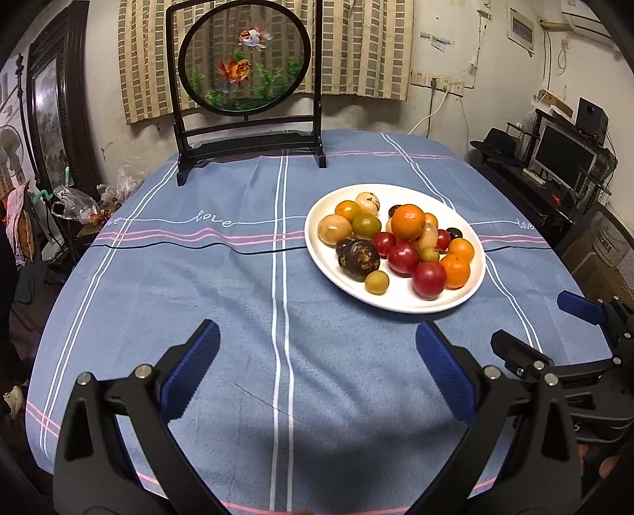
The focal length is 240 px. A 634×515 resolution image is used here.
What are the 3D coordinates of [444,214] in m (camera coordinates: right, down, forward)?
(0.211, -0.062, 0.361)

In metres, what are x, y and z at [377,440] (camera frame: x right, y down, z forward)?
(0.051, 0.159, 0.155)

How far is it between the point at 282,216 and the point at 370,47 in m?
0.918

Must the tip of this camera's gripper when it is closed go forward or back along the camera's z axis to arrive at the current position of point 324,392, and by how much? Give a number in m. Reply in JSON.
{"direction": "forward", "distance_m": 0.060}

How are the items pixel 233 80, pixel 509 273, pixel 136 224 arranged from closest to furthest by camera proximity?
pixel 509 273 → pixel 136 224 → pixel 233 80

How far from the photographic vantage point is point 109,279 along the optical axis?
0.268 meters

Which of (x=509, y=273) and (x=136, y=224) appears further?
(x=136, y=224)

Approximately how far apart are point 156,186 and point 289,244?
386mm

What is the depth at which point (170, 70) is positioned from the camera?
359mm

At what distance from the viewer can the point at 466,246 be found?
0.281 metres

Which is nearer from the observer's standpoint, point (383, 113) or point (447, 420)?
point (447, 420)

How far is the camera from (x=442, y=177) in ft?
1.608

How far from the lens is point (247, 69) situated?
0.414 metres

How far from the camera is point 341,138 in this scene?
658mm

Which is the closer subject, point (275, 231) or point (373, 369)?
point (373, 369)

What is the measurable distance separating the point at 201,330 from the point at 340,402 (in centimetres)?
15.0

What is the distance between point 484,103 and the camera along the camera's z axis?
38.54 inches

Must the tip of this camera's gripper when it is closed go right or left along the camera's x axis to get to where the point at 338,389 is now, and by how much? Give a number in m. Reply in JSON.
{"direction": "right", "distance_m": 0.020}

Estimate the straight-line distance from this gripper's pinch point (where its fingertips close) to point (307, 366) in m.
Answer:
0.104

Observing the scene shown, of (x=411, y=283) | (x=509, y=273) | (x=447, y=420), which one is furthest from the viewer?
(x=509, y=273)

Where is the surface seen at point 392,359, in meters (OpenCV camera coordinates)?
(0.074, 0.106, 0.214)

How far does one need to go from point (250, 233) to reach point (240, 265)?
7.2cm

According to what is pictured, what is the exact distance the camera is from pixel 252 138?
1.751ft

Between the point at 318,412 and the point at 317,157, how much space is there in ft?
1.695

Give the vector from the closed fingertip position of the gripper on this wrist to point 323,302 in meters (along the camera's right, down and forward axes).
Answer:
(0.008, 0.022, 0.137)

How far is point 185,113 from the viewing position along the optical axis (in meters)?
0.971

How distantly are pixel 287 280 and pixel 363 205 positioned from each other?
16.4cm
